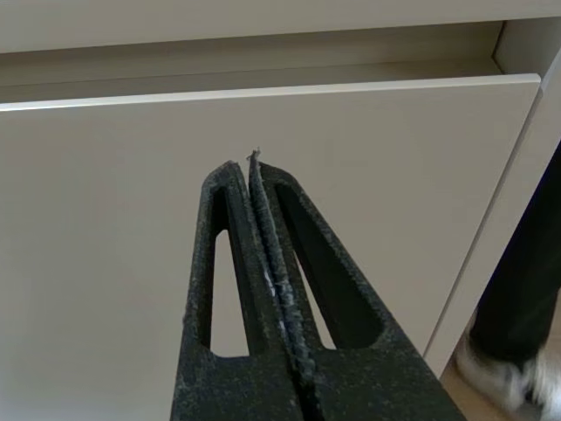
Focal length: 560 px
Please report the distance between the lens and the surface at (x=481, y=97). [cm] 27.4cm.
Need depth of the surface at (x=511, y=11) from the camera. [cm] 25.0cm.
How far are the surface at (x=511, y=11) and the surface at (x=516, y=35) from each other (cm)? 3.0cm.
